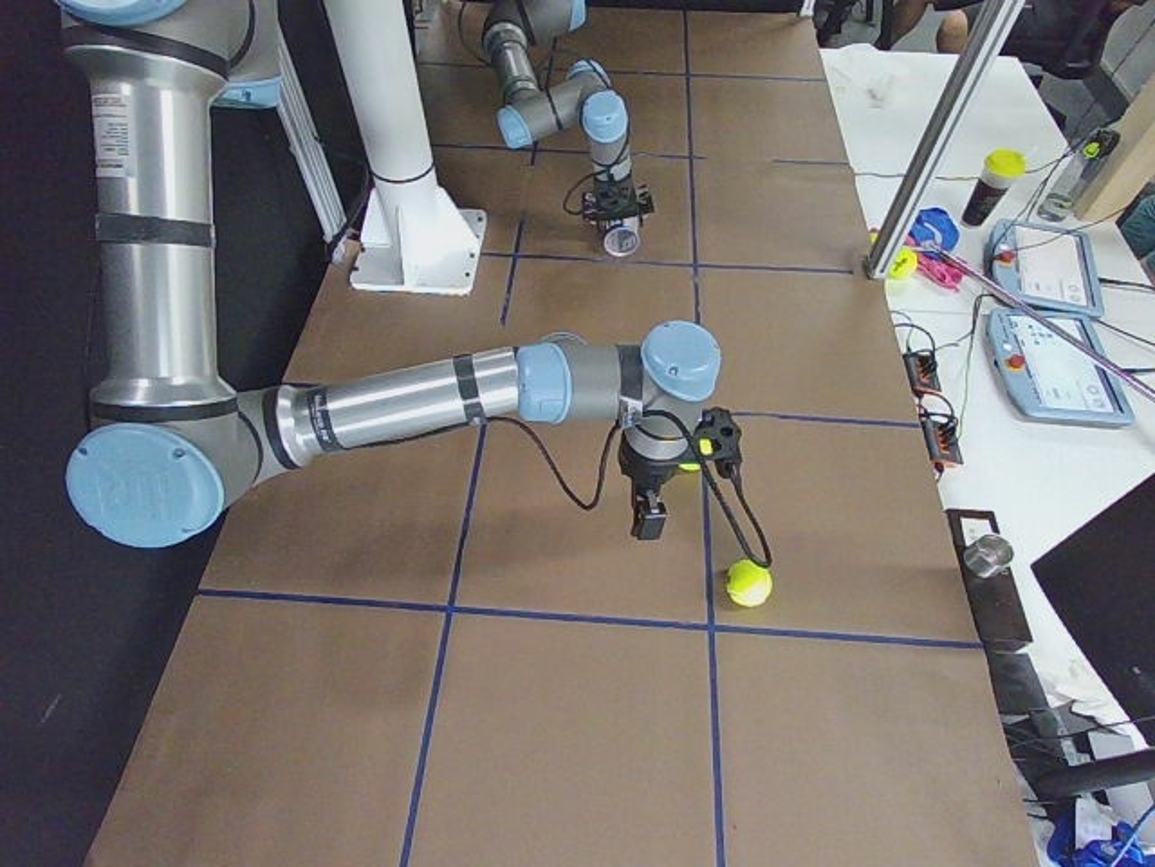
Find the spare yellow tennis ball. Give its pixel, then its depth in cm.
(903, 264), 155.1 cm
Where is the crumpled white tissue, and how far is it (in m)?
(868, 76), 2.107 m
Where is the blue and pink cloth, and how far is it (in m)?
(937, 226), 1.680 m
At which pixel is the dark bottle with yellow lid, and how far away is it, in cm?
(1000, 167), 155.9 cm
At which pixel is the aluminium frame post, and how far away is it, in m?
(991, 27), 1.015 m
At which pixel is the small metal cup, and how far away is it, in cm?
(986, 557), 107.7 cm
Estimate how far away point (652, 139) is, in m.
1.738
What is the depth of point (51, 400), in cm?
81.8
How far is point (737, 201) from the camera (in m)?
1.589
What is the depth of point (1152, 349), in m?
1.463
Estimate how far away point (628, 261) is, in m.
1.469
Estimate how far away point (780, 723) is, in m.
0.930
